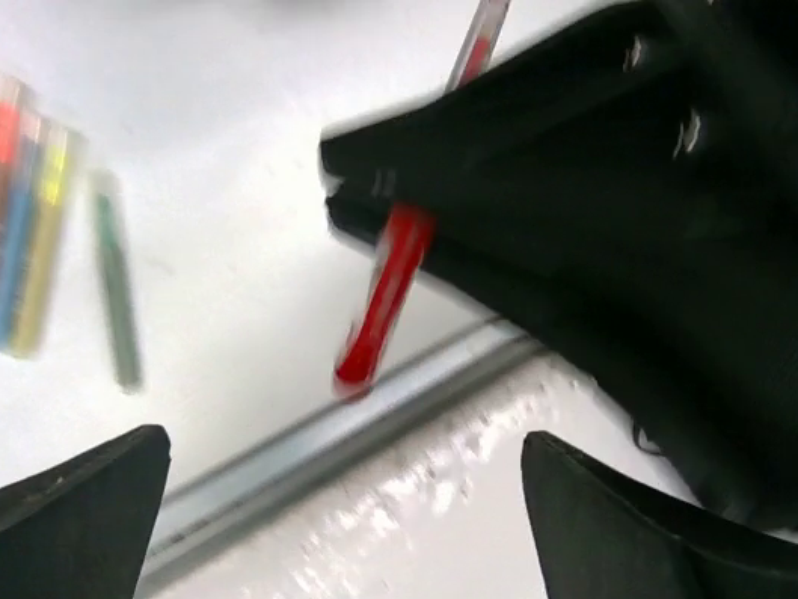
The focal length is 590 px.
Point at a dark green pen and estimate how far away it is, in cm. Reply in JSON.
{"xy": [116, 302], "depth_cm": 31.9}
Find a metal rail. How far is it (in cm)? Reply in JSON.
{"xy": [340, 439], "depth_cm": 39.7}
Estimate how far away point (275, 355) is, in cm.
36.3
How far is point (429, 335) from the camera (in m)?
0.405
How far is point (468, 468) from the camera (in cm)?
44.5
